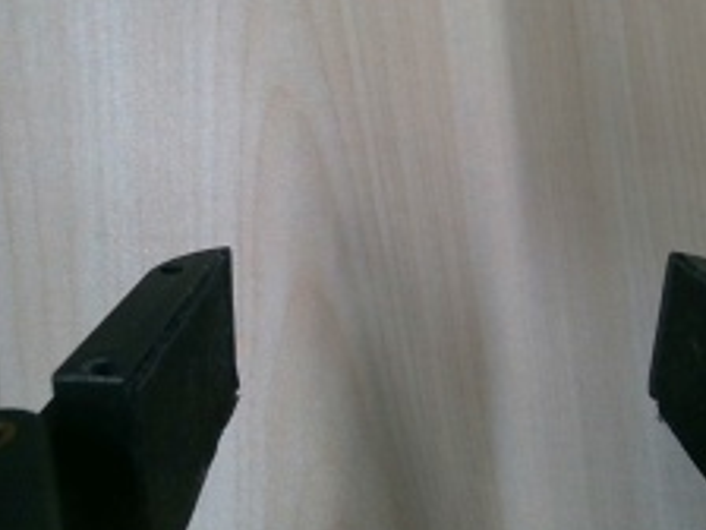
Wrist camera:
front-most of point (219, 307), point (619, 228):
Point (219, 307).
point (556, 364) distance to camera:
0.15 m.
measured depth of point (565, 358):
0.15 m.
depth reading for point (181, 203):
0.15 m.
